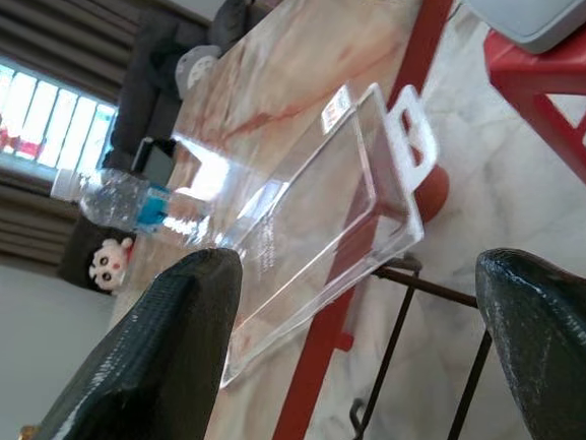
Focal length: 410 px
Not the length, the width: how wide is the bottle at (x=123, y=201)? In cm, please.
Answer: Approx. 4.7 cm.
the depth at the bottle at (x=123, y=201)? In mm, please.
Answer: Approx. 376 mm.
